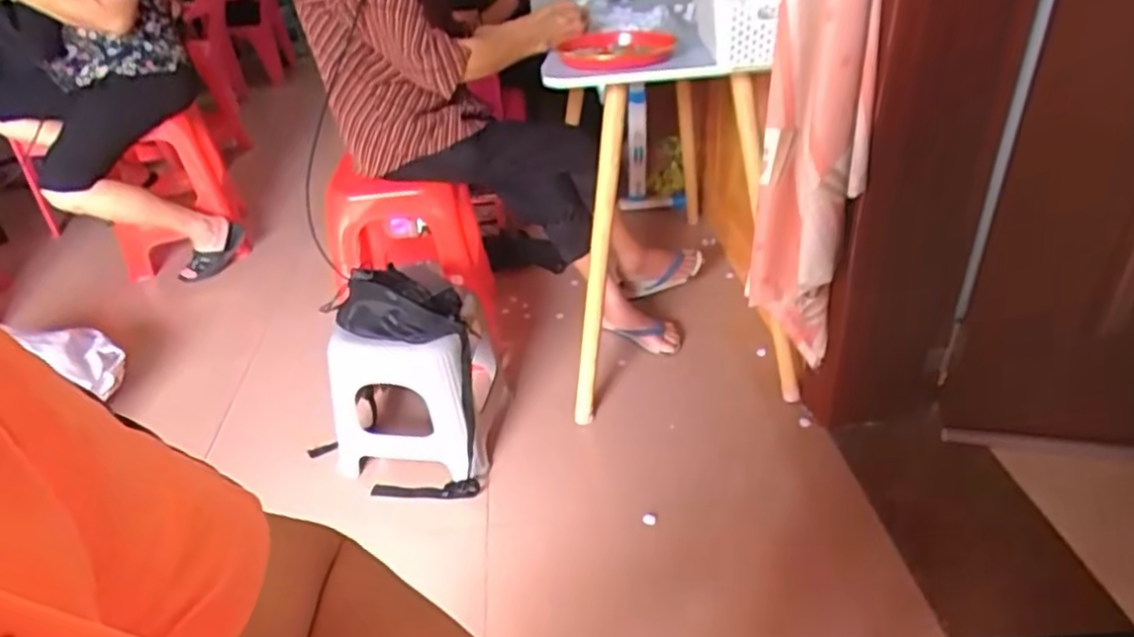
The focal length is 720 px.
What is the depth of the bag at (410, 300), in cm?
135.8
